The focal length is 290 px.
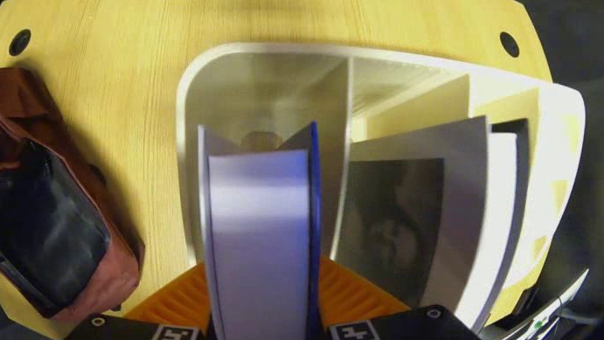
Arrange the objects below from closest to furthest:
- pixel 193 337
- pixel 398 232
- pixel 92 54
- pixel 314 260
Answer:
1. pixel 193 337
2. pixel 314 260
3. pixel 398 232
4. pixel 92 54

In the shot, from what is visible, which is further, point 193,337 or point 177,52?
point 177,52

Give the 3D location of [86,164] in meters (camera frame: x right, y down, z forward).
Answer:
(-0.236, 0.001, 0.243)

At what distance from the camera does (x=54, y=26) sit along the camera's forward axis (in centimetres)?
25.0

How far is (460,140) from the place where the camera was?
0.107 metres

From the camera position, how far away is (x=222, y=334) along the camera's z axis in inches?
3.53

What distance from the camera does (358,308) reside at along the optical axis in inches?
3.79

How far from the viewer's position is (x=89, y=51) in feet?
0.883

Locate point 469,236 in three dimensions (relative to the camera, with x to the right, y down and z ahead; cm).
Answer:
(7.0, 3.3, 9.8)

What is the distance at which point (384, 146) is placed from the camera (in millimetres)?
176

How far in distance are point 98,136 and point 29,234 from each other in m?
0.188

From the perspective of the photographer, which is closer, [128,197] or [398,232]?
[398,232]

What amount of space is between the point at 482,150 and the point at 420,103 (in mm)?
122

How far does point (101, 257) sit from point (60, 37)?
37.2 centimetres

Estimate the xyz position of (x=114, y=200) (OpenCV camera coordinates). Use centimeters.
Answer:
(-23.3, 5.2, 29.6)

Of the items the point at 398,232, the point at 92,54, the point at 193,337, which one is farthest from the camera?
the point at 92,54

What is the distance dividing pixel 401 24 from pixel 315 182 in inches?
13.75

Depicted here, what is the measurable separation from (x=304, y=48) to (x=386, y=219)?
0.127m

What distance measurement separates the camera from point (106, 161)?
11.45 inches

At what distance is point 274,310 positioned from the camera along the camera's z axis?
9.9 centimetres

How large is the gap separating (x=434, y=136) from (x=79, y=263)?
1.234ft

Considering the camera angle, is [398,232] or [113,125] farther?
[113,125]

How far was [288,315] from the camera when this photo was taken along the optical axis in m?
0.099
